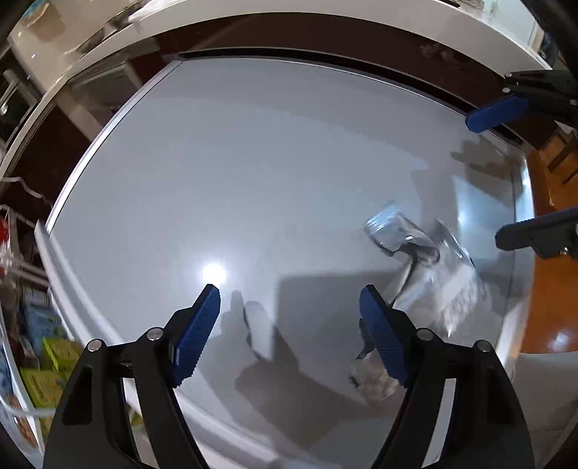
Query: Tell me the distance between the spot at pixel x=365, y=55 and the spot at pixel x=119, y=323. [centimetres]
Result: 34.9
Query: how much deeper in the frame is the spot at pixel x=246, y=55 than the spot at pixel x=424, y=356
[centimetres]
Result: 18.7
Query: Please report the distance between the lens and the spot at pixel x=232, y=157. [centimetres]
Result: 18.6
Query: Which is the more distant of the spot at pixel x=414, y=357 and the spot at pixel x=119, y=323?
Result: spot at pixel x=119, y=323
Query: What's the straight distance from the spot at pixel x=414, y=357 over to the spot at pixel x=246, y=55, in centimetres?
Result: 36.4
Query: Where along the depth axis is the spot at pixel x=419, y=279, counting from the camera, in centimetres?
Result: 11.9
